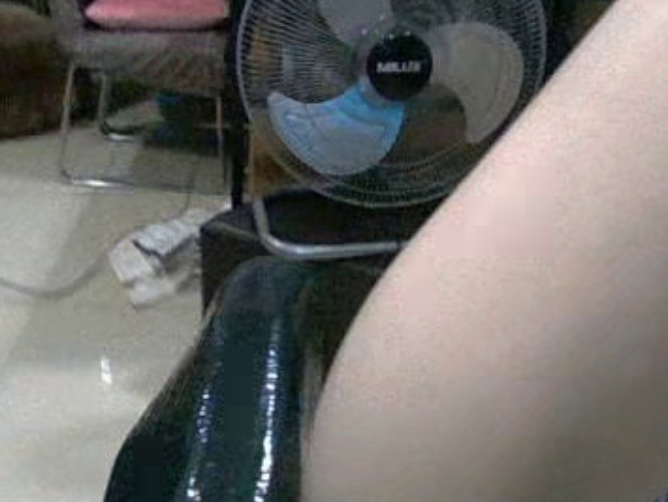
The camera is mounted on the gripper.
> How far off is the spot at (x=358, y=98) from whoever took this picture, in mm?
1001mm
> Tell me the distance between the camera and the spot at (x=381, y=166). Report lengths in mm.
1041mm
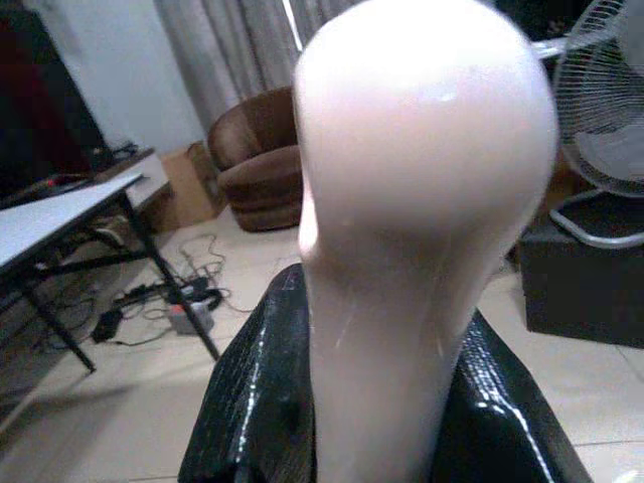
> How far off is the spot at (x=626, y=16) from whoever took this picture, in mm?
687mm
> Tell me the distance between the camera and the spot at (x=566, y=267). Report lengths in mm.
883mm
